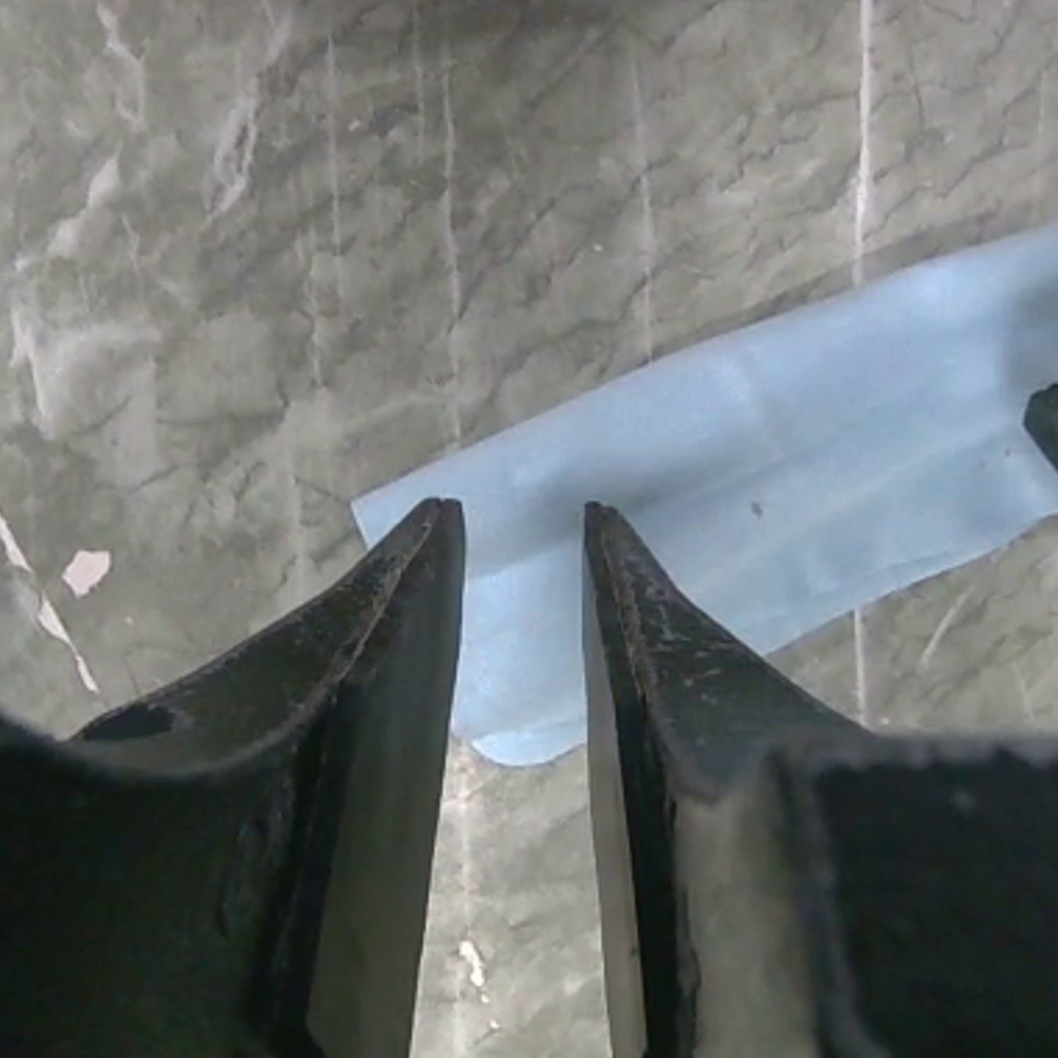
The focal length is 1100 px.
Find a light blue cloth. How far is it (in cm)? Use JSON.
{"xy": [825, 458], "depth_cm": 20.0}
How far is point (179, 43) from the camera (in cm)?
17.8
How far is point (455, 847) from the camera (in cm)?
20.3
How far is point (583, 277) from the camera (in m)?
0.19
